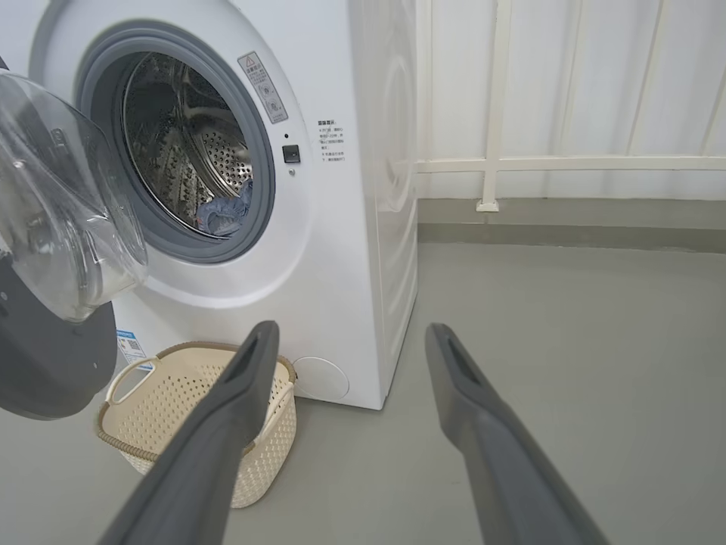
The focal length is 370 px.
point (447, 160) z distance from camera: 1.151 m
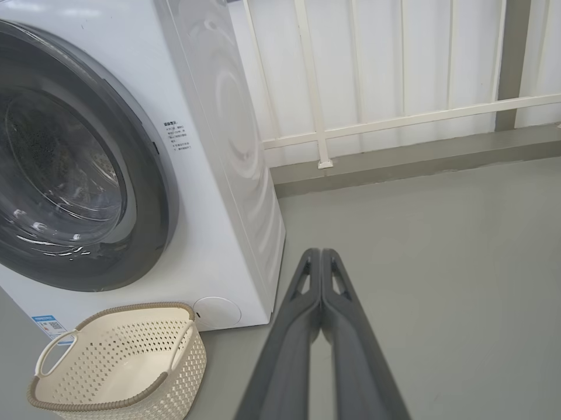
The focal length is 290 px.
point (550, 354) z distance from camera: 0.439 m
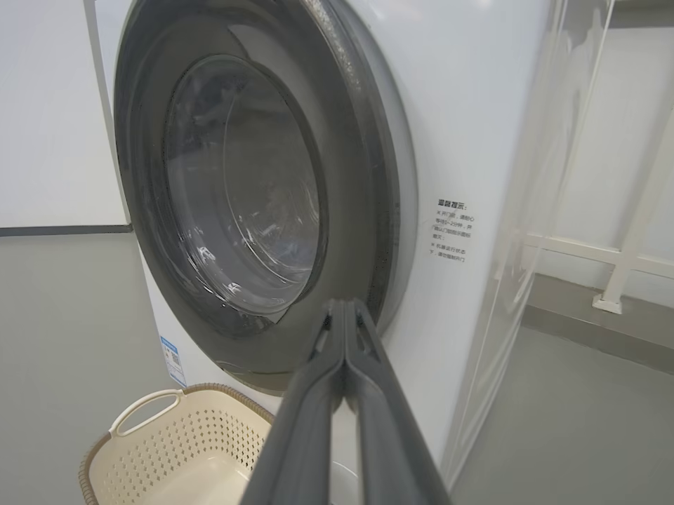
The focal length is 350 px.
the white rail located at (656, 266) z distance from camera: 0.815 m
